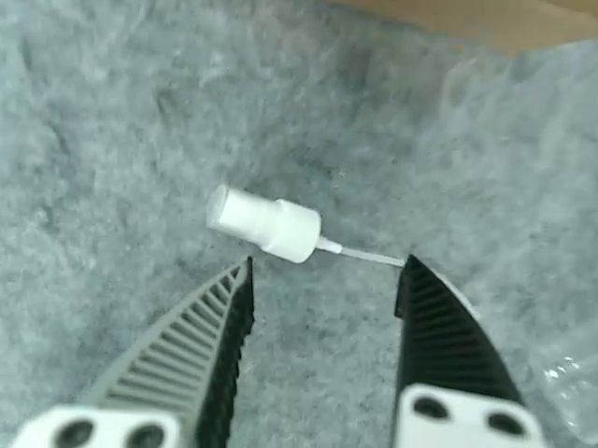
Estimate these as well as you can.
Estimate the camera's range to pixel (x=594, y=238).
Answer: About 8.1 in
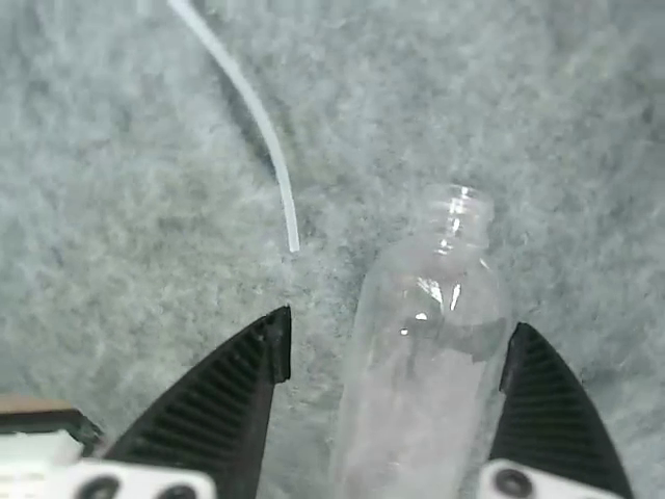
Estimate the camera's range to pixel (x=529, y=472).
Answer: About 3.0 in
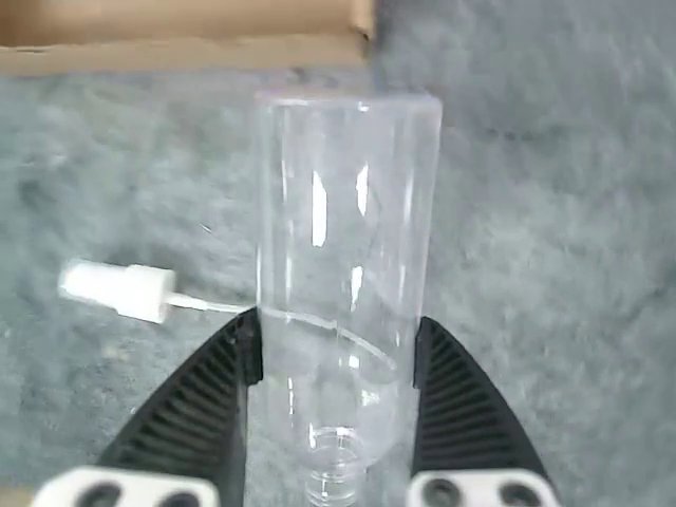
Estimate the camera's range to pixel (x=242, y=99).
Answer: About 8.1 in
